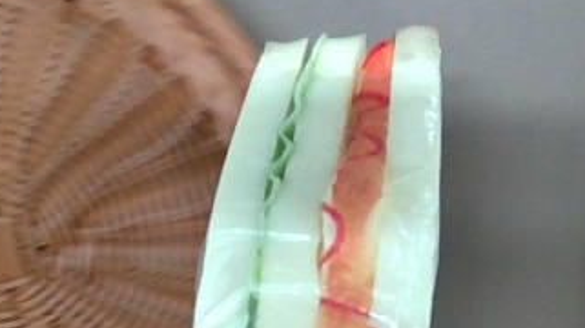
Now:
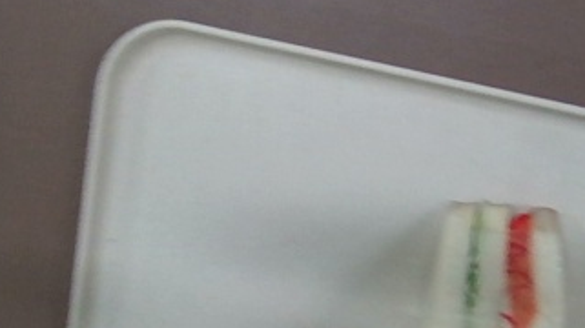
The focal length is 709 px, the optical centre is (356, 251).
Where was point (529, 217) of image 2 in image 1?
out of view
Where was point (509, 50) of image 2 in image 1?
out of view
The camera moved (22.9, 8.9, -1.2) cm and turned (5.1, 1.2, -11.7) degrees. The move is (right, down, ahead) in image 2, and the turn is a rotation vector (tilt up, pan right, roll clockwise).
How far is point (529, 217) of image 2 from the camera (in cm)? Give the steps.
In image 1: out of view, so can't triangulate
Depth ≈ 27.9 cm
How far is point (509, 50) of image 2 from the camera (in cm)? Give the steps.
In image 1: out of view, so can't triangulate
Depth ≈ 30.3 cm
